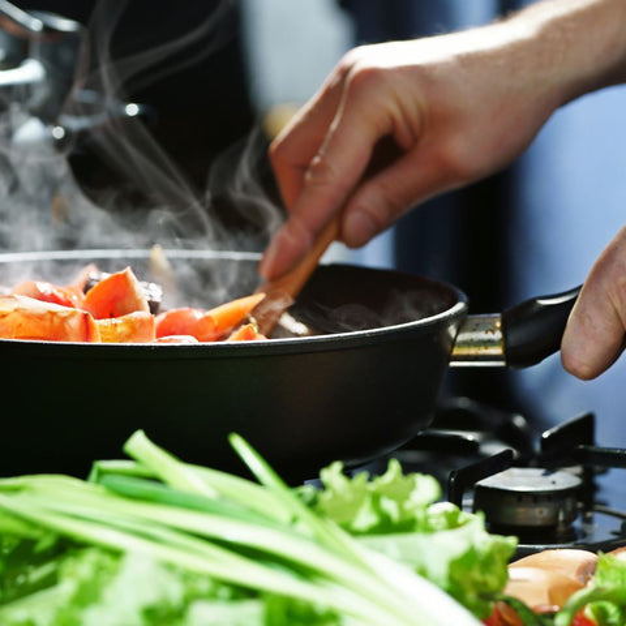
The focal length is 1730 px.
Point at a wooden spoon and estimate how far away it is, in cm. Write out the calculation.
Location: (291, 282)
Edge pixels: (257, 325), (339, 215)
Size in pixels = sqrt((339 - 257)**2 + (325 - 215)**2) = 137 px
True size ~ 8.6 cm
Distance = focal length * true size / size in pixels = 1730 * 8.6 / 137 = 108.6 cm
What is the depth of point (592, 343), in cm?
92.0
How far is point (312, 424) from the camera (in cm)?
84.6
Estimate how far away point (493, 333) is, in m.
0.953
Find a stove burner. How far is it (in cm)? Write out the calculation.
Location: (528, 500)
Edge pixels: (474, 498), (577, 500)
Size in pixels = sqrt((577 - 474)**2 + (500 - 498)**2) = 103 px
True size ~ 5.5 cm
Distance = focal length * true size / size in pixels = 1730 * 5.5 / 103 = 92.4 cm
